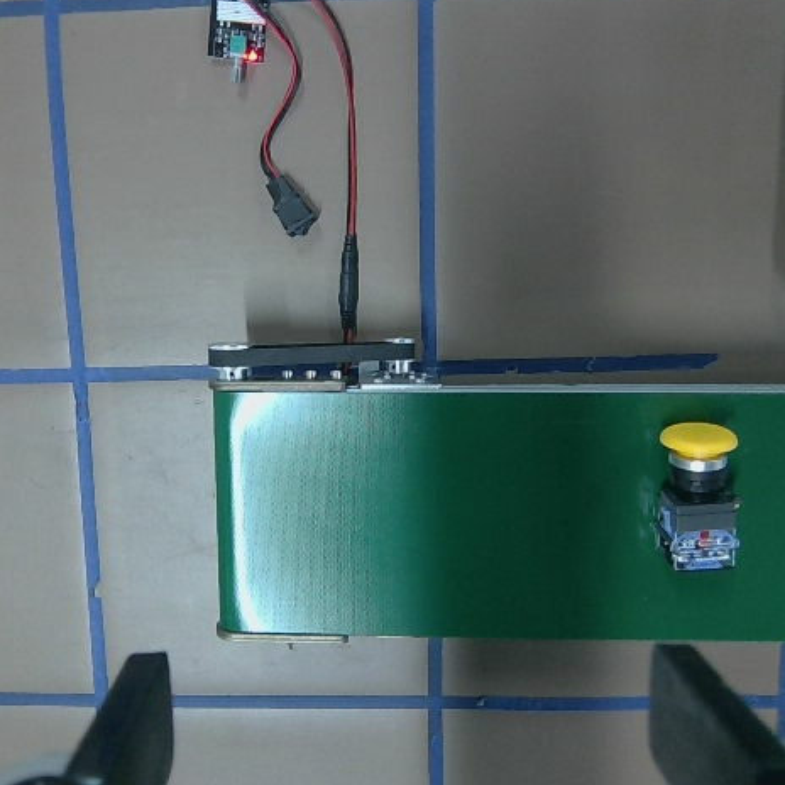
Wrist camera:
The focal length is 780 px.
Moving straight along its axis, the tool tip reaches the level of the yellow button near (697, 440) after 28cm.
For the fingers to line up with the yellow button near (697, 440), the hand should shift 18cm right.
